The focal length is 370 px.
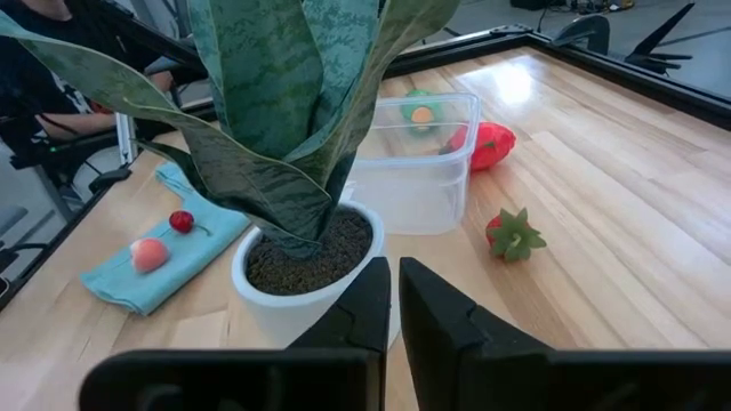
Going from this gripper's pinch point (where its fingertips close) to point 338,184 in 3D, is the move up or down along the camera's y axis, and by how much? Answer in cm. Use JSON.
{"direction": "up", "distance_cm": 3.1}

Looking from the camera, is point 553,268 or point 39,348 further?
point 39,348

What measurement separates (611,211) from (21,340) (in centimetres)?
50.7

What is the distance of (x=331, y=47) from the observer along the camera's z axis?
0.184m

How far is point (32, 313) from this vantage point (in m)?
0.344

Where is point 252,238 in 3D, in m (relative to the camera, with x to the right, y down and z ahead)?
(-0.073, 0.020, 0.250)

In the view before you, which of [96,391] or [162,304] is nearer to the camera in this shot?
[96,391]

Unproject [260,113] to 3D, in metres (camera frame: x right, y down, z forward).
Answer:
(-0.044, -0.041, 0.163)

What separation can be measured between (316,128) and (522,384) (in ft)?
0.534

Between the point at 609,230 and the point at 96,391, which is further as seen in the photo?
the point at 609,230

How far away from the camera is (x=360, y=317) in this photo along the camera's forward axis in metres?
0.068

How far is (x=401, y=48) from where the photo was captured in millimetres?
125

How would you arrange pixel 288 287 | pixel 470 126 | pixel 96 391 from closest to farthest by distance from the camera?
pixel 96 391 → pixel 288 287 → pixel 470 126

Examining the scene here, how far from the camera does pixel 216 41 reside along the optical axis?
0.137m

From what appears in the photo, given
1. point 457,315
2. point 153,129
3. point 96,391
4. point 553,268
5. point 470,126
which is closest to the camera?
point 96,391

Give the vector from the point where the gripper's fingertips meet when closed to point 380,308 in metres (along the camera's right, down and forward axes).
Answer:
(-0.007, 0.001, -0.037)

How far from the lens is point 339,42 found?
18.3cm

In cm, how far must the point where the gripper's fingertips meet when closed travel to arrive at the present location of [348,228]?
13.2

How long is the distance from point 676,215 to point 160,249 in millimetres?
446

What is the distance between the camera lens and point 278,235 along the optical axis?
0.680ft

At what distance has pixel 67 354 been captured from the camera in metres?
0.292

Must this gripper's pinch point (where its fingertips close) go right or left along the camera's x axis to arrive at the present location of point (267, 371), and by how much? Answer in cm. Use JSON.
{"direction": "left", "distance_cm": 2.0}

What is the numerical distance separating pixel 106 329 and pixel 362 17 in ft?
1.033

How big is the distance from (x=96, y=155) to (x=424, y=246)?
30.20 inches

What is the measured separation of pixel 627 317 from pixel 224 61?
26.0 cm

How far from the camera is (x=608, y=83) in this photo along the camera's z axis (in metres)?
0.498

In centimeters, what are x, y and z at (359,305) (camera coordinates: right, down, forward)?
(-0.1, 1.9, 7.4)
